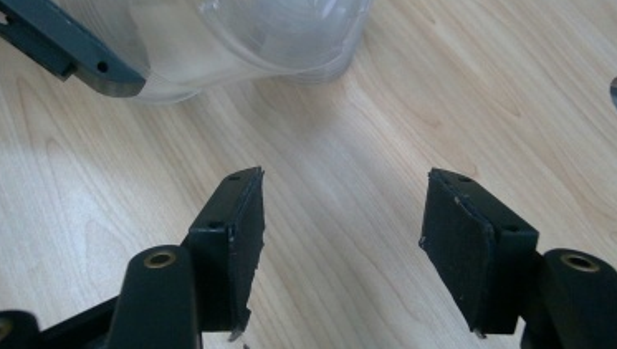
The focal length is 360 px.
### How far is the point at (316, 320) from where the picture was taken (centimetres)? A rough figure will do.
20

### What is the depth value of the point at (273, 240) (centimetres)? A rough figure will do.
21

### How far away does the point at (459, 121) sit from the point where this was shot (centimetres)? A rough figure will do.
26

